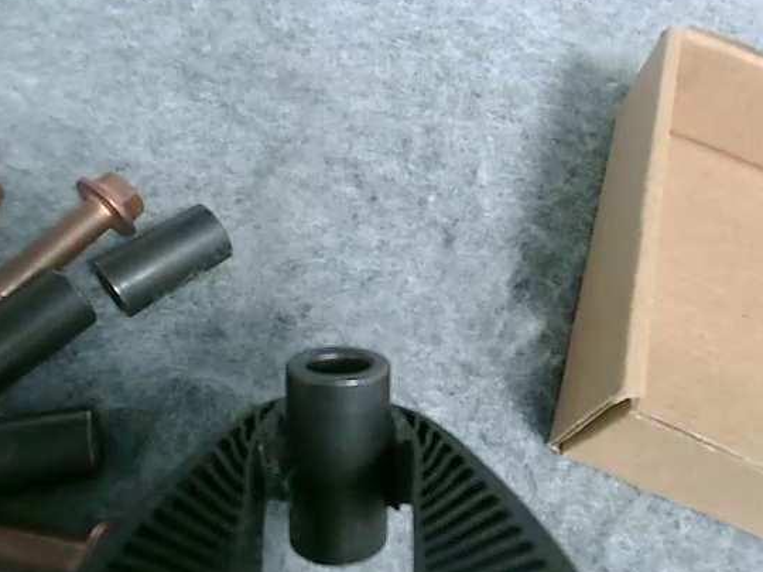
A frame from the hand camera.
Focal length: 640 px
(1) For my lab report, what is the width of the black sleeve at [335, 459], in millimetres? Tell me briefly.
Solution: Measured across, the black sleeve at [335, 459] comes to 19 mm.
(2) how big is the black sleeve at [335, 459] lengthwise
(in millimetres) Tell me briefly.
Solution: The longest measurement of the black sleeve at [335, 459] is around 40 mm.
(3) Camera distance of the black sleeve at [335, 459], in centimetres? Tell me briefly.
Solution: The estimated depth of the black sleeve at [335, 459] from the camera is 11.1 cm.
